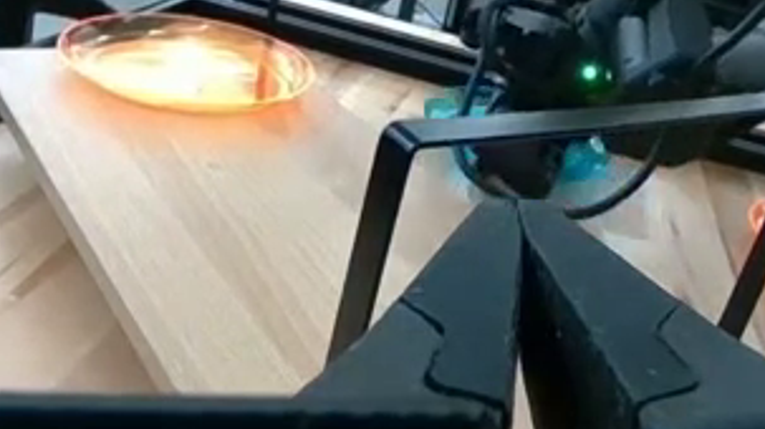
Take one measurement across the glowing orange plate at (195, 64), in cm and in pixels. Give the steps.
True span: about 16.7 cm
Edges: (58, 46), (311, 79)
Span in the image = sqrt((311 - 58)^2 + (79 - 46)^2) = 255 px
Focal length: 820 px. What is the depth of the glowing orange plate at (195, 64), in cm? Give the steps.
Distance = focal length * true span / span in the image = 820 * 16.7 / 255 = 53.7 cm
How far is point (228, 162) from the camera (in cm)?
43.9
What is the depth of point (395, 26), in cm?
86.0
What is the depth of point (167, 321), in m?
0.310
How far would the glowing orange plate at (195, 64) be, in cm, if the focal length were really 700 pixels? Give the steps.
Distance = focal length * true span / span in the image = 700 * 16.7 / 255 = 45.8 cm
